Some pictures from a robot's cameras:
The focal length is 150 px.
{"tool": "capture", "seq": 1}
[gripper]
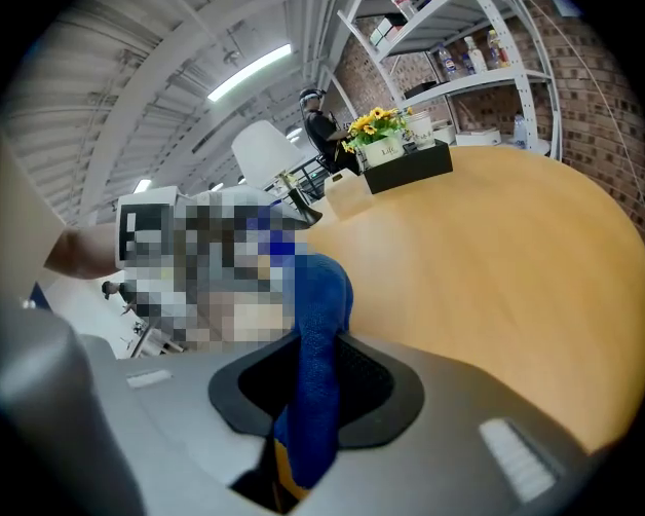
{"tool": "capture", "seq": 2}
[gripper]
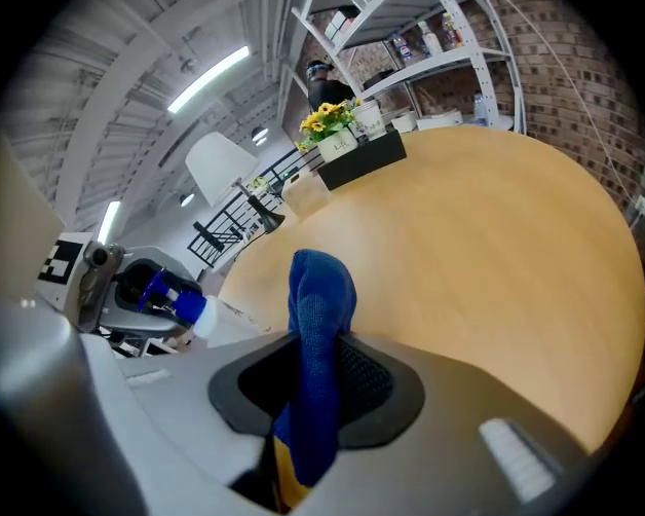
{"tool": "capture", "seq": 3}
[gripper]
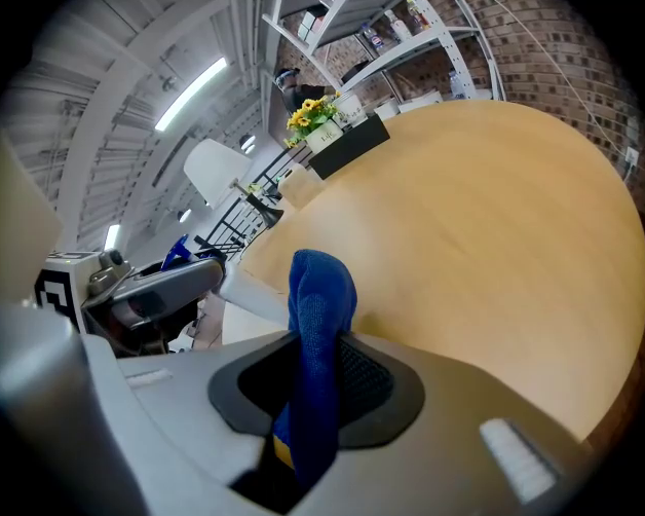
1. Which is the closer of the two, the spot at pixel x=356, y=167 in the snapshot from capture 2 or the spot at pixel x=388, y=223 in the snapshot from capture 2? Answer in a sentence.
It's the spot at pixel x=388, y=223 in the snapshot from capture 2.
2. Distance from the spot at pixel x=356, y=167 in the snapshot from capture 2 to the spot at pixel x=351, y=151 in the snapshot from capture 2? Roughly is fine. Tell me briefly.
Just about 46 millimeters.
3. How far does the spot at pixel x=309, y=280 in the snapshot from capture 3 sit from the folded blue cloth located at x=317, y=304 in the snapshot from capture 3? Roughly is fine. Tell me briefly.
Around 18 millimeters, point to point.
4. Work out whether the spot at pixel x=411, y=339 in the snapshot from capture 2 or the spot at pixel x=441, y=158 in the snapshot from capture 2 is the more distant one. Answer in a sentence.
The spot at pixel x=441, y=158 in the snapshot from capture 2, it's more distant.
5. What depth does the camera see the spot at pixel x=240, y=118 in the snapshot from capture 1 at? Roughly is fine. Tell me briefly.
Around 2421 millimeters.
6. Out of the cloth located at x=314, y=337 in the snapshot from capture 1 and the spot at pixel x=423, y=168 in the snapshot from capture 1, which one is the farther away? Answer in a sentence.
I think the spot at pixel x=423, y=168 in the snapshot from capture 1.
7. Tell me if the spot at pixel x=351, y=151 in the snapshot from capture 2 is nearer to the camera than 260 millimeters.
No
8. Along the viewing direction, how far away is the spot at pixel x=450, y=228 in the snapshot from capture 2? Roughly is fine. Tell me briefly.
Roughly 163 millimeters from the viewpoint.
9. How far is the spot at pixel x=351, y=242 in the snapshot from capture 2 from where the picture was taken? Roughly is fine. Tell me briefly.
254 millimeters.
